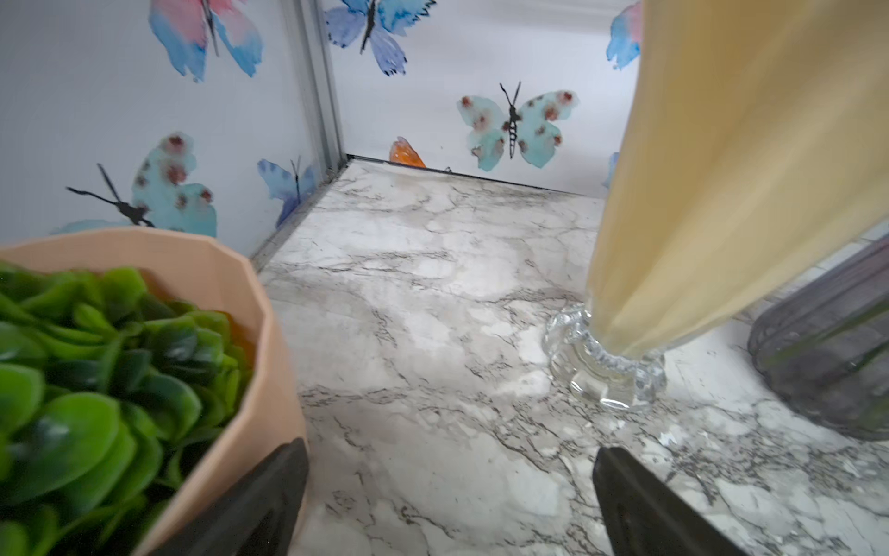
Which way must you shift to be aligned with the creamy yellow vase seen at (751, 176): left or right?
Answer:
Confirmed: right.
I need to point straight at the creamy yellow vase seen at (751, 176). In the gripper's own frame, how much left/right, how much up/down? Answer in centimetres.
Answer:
It's 10.0 centimetres to the right and 7.1 centimetres up in the gripper's frame.
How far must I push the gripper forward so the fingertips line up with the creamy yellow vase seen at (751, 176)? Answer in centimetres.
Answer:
About 4.5 centimetres.
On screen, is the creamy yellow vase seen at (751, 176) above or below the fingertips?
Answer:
The creamy yellow vase seen at (751, 176) appears above the fingertips in the picture.
